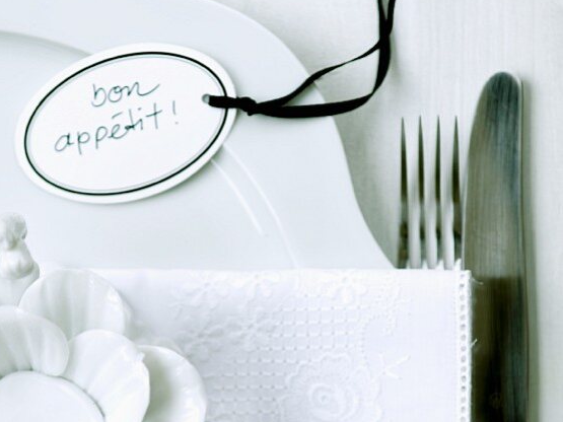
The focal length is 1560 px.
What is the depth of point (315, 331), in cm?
51.5
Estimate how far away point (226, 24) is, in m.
0.533
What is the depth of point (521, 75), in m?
0.549
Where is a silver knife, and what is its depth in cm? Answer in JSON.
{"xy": [496, 402], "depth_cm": 52.8}
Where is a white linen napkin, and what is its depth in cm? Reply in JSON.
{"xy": [274, 409], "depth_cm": 51.5}
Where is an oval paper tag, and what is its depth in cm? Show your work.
Pixel: (126, 124)
Opposite edges: (18, 157), (232, 88)
Size in the image = √((232 − 18)² + (157 − 88)²) = 225 px
Physical size ≈ 7.7 cm
Depth = focal length × physical size ÷ size in the image = 1560 × 7.7 ÷ 225 = 53.4 cm
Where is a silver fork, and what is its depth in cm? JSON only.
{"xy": [433, 249], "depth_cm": 54.0}
